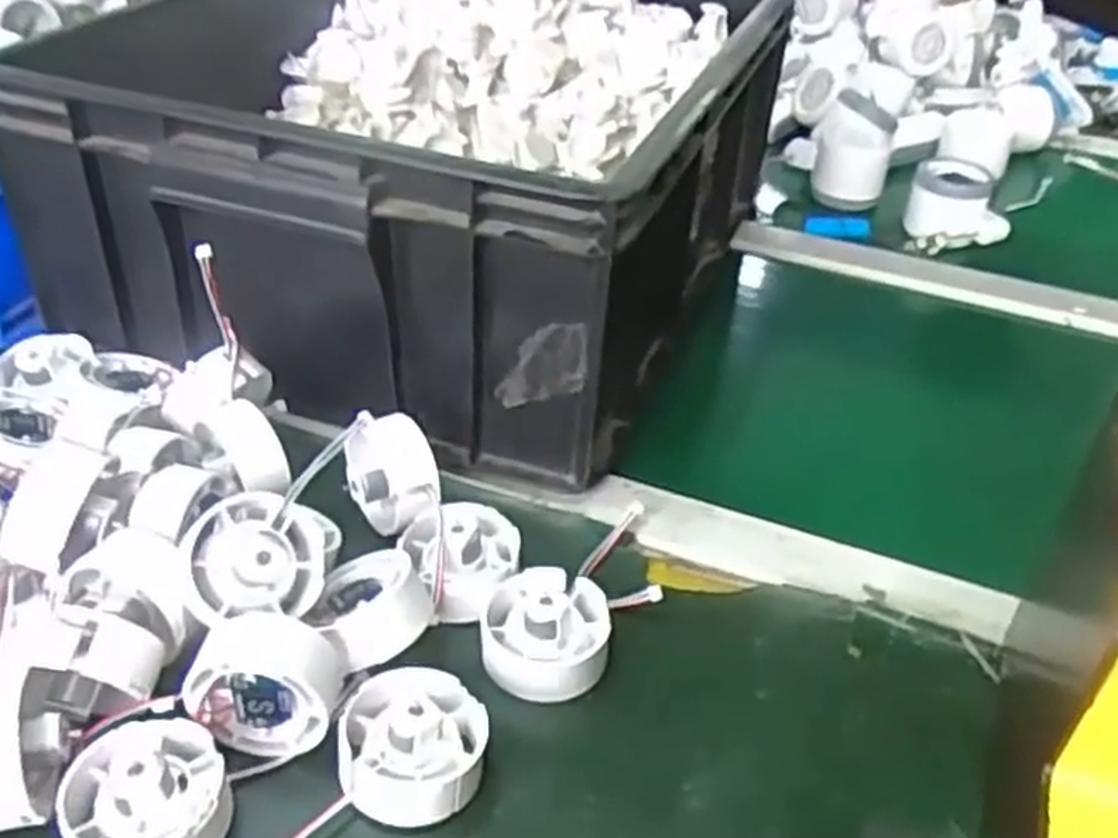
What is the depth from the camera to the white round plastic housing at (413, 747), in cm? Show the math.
Edges: (413, 666), (413, 828)
True size across the line of sight ≈ 6.2 cm
Size in pixels = 828 - 666 = 162 px
Focal length ≈ 1030 px
Depth = focal length × true size / size in pixels = 1030 × 6.2 / 162 = 39.4 cm
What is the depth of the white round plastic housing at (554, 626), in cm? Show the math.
Edges: (545, 566), (545, 703)
True size across the line of sight ≈ 5.9 cm
Size in pixels = 703 - 566 = 137 px
Depth = focal length × true size / size in pixels = 1030 × 5.9 / 137 = 44.4 cm
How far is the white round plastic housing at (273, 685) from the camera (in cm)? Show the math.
Edges: (197, 652), (331, 720)
True size across the line of sight ≈ 5.8 cm
Size in pixels = √((331 - 197)² + (720 - 652)²) = 150 px
Depth = focal length × true size / size in pixels = 1030 × 5.8 / 150 = 39.8 cm
